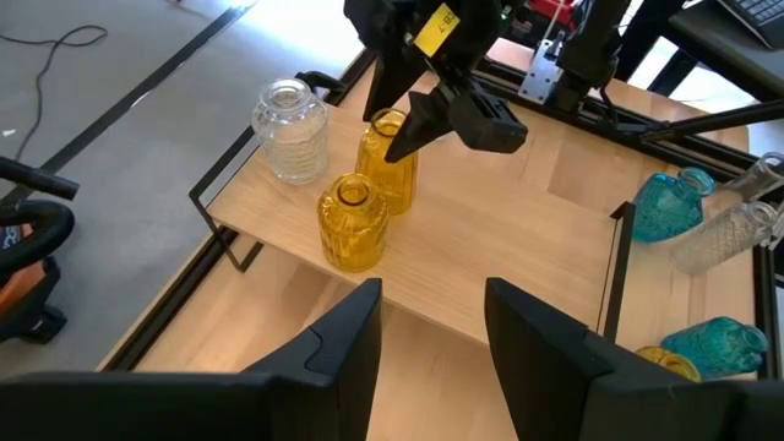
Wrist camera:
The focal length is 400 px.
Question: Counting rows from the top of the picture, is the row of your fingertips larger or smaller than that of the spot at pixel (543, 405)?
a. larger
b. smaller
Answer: b. smaller

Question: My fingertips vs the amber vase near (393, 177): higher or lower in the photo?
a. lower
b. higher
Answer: a. lower

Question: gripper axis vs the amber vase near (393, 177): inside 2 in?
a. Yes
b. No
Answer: a. Yes

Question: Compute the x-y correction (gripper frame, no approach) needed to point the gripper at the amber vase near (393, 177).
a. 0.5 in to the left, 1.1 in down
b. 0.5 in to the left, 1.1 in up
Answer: a. 0.5 in to the left, 1.1 in down

